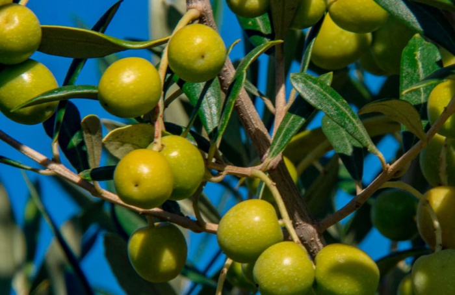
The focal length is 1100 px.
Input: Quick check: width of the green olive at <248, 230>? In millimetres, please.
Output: 22
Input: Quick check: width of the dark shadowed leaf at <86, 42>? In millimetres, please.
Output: 10
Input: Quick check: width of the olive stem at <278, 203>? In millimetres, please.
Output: 2
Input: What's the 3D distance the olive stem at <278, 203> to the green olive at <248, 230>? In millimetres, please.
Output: 14
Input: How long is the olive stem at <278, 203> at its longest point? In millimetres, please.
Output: 30
